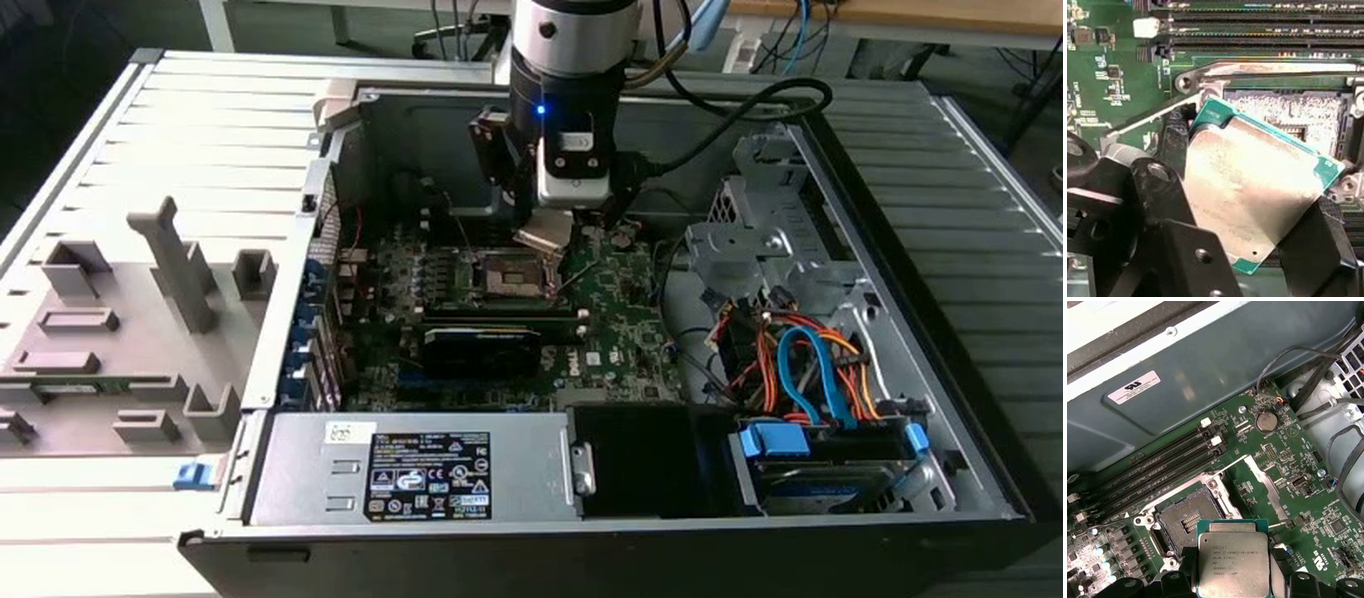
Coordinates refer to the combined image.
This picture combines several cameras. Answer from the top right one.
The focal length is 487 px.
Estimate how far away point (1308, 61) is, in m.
0.214
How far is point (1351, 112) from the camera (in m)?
0.227
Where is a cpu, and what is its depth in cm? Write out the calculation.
Position in the image: (1251, 188)
Endpoints: (1186, 160), (1297, 220)
Apparent span = sqrt((1297 - 1186)^2 + (220 - 160)^2) = 126 px
Real span: about 3.9 cm
Distance from the camera = focal length * real span / apparent span = 487 * 3.9 / 126 = 15.1 cm
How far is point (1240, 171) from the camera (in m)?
0.141
